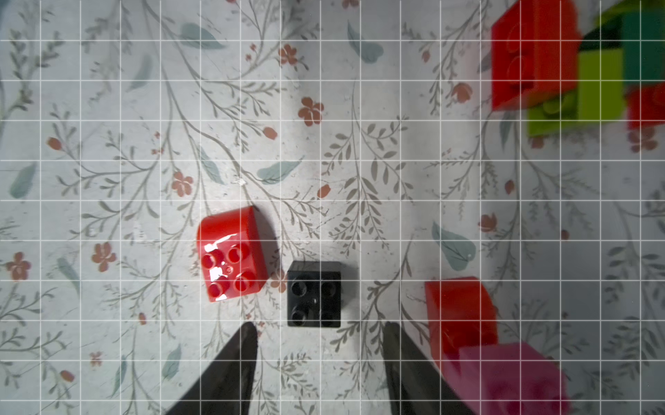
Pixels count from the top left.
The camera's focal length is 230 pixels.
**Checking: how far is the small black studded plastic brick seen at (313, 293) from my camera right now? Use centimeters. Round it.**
14 centimeters

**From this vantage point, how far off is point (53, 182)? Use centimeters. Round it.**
16 centimeters

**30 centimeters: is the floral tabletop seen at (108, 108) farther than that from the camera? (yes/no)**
no

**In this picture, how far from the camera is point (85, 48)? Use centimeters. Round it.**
15 centimeters

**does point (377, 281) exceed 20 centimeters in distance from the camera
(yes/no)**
no

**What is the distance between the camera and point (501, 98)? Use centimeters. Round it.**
13 centimeters

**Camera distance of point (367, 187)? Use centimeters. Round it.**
15 centimeters

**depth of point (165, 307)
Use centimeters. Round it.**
16 centimeters

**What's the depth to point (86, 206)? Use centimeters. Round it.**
16 centimeters

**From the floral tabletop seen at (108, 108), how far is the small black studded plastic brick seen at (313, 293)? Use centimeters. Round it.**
17 centimeters

